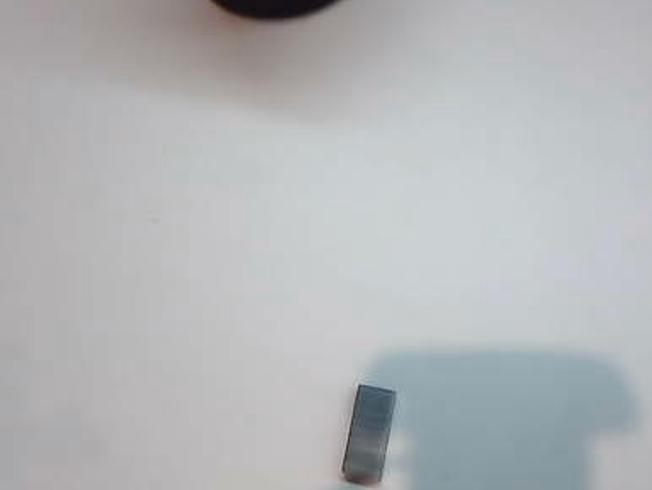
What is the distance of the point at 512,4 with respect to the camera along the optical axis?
0.31 meters

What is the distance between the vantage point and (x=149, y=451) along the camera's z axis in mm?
264

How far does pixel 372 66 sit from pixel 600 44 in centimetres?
8.6

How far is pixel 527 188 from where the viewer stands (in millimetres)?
278

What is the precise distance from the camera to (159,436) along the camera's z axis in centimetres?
26.5

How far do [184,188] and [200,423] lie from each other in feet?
0.30

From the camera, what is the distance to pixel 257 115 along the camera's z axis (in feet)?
1.02

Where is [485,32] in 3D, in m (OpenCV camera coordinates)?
(0.062, -0.082, 0.306)

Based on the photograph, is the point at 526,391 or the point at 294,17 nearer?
the point at 526,391

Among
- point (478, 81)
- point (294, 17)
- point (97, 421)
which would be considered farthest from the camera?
point (294, 17)

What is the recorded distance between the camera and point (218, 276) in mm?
285

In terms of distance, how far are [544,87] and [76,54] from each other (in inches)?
7.66

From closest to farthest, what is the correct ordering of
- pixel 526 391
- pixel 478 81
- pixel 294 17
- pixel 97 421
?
1. pixel 526 391
2. pixel 97 421
3. pixel 478 81
4. pixel 294 17

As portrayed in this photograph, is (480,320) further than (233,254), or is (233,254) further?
(233,254)

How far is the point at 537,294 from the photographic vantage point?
0.26 meters

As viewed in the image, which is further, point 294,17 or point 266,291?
point 294,17

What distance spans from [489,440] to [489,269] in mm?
60

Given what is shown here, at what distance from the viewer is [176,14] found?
1.105 ft

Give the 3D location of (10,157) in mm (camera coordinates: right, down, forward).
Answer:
(-130, -35, 322)

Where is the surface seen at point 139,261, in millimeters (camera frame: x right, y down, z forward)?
(-71, 6, 294)

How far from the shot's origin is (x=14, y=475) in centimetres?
26.9

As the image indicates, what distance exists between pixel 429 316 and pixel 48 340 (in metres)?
0.14

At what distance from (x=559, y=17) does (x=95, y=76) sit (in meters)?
0.19
